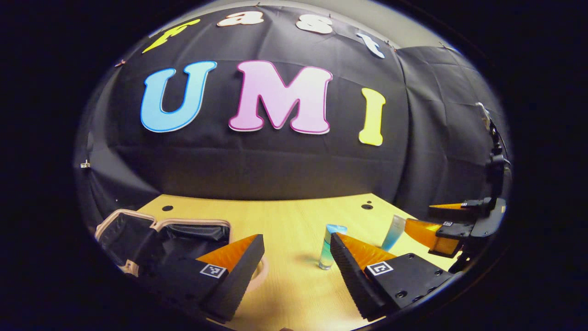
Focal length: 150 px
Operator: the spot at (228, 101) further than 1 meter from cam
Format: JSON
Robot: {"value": false}
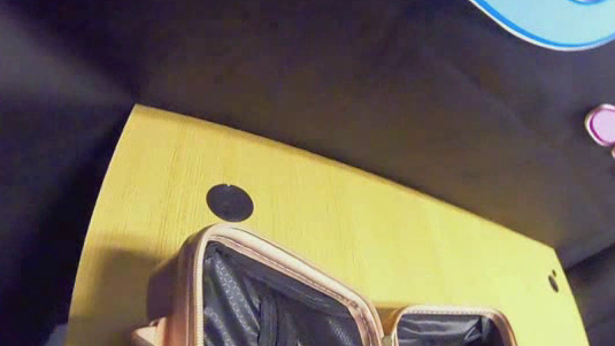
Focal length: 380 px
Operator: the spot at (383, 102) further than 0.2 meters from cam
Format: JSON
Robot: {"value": true}
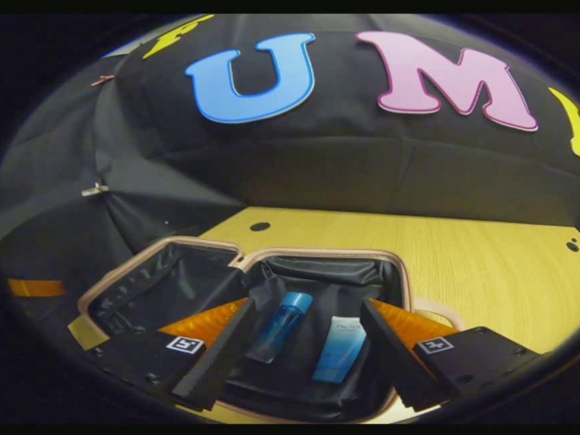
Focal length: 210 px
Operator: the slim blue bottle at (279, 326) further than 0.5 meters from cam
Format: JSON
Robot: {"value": false}
